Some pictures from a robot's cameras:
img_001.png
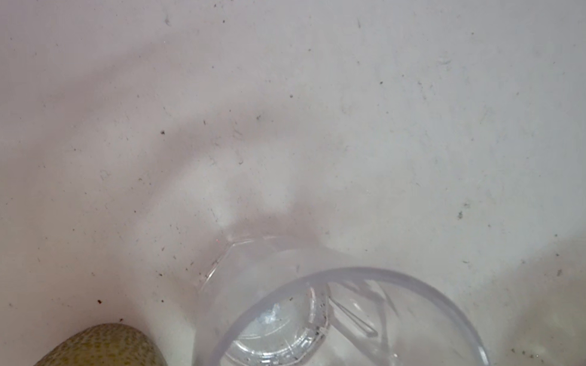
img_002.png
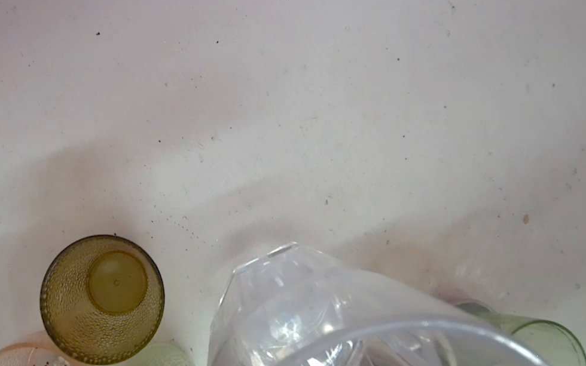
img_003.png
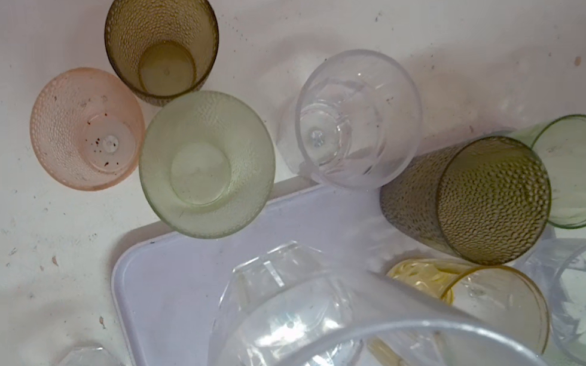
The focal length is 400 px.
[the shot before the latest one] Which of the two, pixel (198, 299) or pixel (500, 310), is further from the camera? pixel (500, 310)
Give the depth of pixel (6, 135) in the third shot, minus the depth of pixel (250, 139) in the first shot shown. 111 millimeters
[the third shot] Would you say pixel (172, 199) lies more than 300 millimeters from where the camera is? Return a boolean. false
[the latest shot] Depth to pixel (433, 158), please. 307 millimeters
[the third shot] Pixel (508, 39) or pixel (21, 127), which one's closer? pixel (21, 127)
